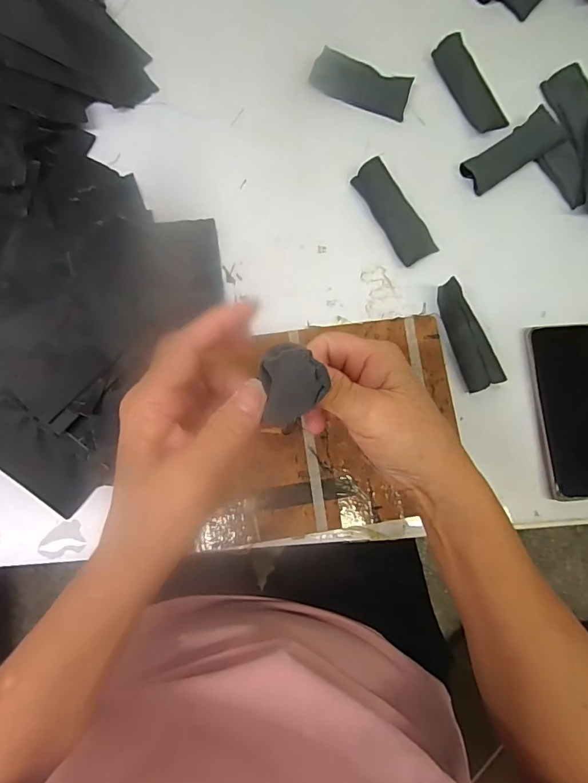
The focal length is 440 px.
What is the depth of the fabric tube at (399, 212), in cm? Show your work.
Opposite edges: (362, 164), (424, 258)
Real span ≈ 11.0 cm
Span in pixels = √((424 − 362)² + (258 − 164)²) = 113 px
Depth = focal length × real span ÷ span in pixels = 440 × 11.0 ÷ 113 = 42.8 cm
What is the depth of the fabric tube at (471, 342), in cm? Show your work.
Opposite edges: (440, 285), (488, 387)
Real span ≈ 10.3 cm
Span in pixels = √((488 − 440)² + (387 − 285)²) = 113 px
Depth = focal length × real span ÷ span in pixels = 440 × 10.3 ÷ 113 = 40.1 cm
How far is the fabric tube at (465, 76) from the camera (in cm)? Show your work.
Opposite edges: (444, 38), (494, 131)
Real span ≈ 10.9 cm
Span in pixels = √((494 − 444)² + (131 − 38)²) = 106 px
Depth = focal length × real span ÷ span in pixels = 440 × 10.9 ÷ 106 = 45.2 cm
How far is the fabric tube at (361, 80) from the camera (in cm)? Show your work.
Opposite edges: (312, 66), (408, 100)
Real span ≈ 10.4 cm
Span in pixels = √((408 − 312)² + (100 − 66)²) = 102 px
Depth = focal length × real span ÷ span in pixels = 440 × 10.4 ÷ 102 = 44.9 cm
